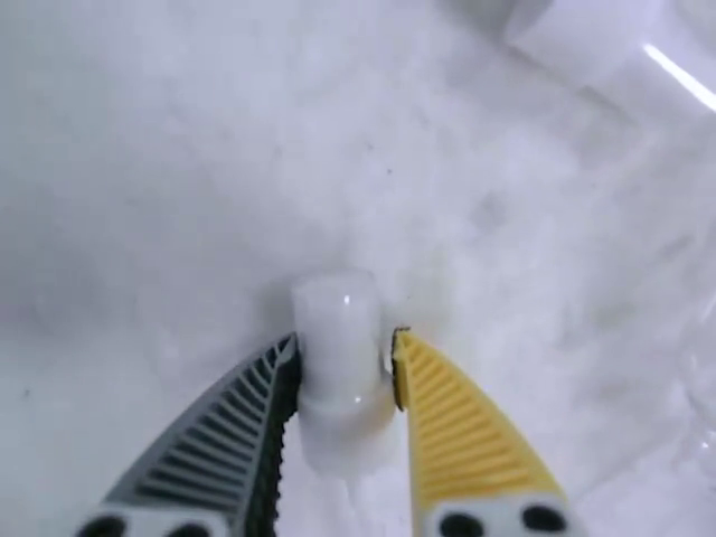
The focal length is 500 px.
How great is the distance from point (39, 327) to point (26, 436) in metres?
0.036

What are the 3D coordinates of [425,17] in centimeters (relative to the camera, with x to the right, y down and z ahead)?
(1.4, -5.2, 10.4)

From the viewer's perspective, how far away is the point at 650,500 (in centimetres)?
14.5

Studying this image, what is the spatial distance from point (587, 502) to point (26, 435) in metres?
0.160

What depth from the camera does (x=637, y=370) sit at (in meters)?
0.131

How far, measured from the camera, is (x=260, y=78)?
4.30 inches

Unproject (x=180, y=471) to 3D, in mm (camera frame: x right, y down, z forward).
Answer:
(-30, 33, 84)

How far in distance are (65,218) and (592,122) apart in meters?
0.123

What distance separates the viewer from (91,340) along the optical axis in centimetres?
13.1

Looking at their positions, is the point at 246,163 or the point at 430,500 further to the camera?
the point at 246,163

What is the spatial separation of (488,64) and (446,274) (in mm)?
48

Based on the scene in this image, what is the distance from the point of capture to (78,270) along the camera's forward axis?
12.5 centimetres

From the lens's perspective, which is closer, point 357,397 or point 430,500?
point 430,500

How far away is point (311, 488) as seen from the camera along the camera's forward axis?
0.484 feet

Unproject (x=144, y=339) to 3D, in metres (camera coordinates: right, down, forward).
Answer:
(-0.056, 0.018, 0.131)

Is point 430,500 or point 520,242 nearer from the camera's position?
point 430,500

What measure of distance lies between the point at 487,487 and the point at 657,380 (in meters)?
0.074

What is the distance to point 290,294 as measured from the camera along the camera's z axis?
12.6 centimetres

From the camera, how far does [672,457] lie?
13.9 centimetres

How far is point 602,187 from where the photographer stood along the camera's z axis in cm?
11.5

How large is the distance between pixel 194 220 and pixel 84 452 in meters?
0.078
